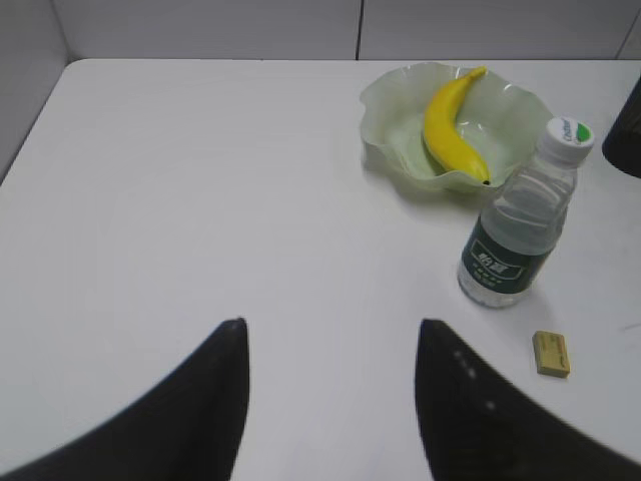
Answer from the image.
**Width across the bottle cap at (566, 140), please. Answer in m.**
approx. 0.027 m

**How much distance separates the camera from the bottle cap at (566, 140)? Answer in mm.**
approx. 285 mm

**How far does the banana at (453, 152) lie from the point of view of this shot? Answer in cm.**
approx. 49.2 cm

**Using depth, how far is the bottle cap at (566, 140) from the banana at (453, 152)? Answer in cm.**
approx. 20.8 cm

